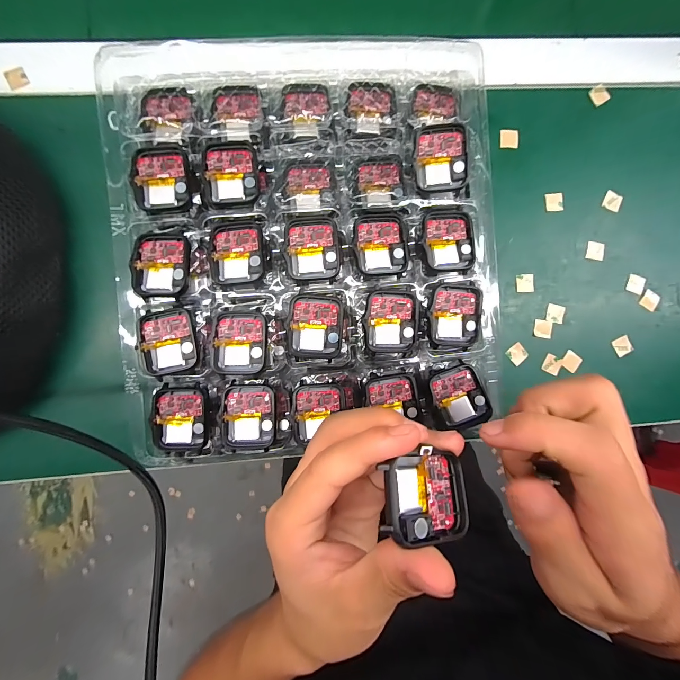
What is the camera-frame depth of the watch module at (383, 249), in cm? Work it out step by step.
Opposite edges: (380, 215), (380, 275)
True span across the view: about 4.3 cm
Span in the image = 275 - 215 = 60 px
Focal length: about 310 px
Distance from the camera = focal length * true span / span in the image = 310 * 4.3 / 60 = 22.2 cm
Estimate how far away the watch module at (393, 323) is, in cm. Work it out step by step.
Opposite edges: (390, 292), (390, 353)
True span across the view: about 4.2 cm
Span in the image = 353 - 292 = 61 px
Distance from the camera = focal length * true span / span in the image = 310 * 4.2 / 61 = 21.3 cm
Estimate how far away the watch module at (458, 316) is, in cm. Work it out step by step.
Opposite edges: (455, 286), (455, 347)
True span across the view: about 4.4 cm
Span in the image = 347 - 286 = 61 px
Distance from the camera = focal length * true span / span in the image = 310 * 4.4 / 61 = 22.4 cm
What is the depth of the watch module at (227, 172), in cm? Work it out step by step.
Opposite edges: (232, 144), (232, 207)
True span across the view: about 4.4 cm
Span in the image = 207 - 144 = 63 px
Distance from the camera = focal length * true span / span in the image = 310 * 4.4 / 63 = 21.7 cm
